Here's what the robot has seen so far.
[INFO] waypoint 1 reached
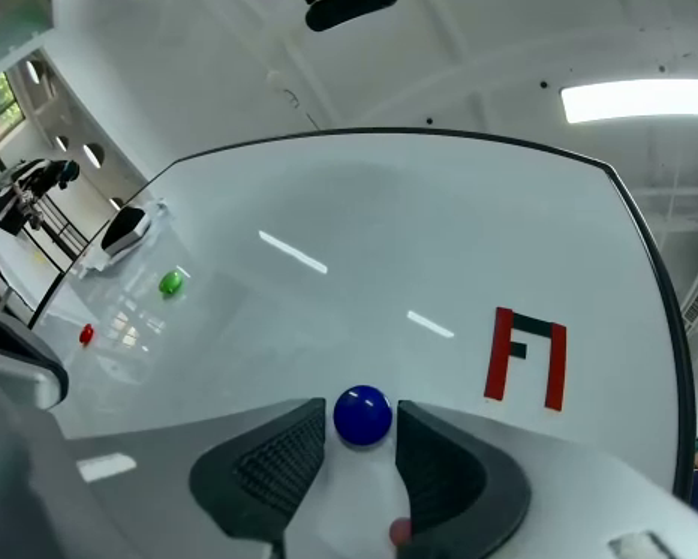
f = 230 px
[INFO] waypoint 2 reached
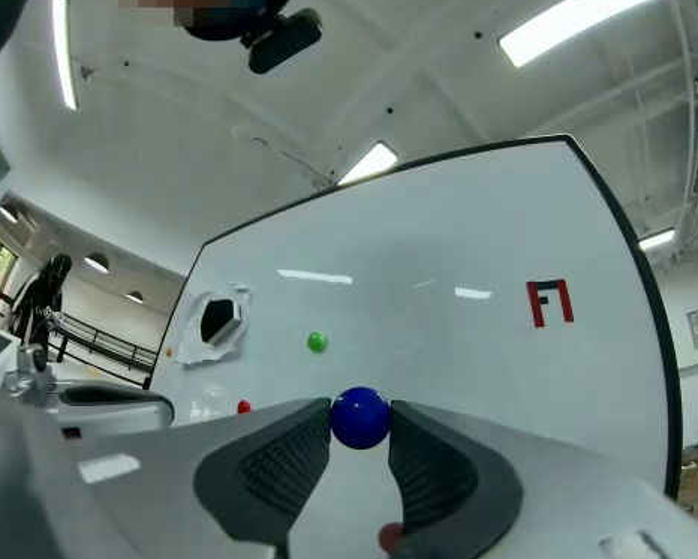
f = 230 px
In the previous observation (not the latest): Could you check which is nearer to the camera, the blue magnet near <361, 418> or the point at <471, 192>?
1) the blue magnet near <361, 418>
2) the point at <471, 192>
1
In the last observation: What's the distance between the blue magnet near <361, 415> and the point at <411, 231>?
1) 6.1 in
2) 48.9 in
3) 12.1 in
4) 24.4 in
3
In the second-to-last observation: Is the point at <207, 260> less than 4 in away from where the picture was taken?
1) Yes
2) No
2
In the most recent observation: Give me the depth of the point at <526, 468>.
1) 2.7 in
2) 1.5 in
2
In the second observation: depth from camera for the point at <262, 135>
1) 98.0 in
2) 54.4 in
1
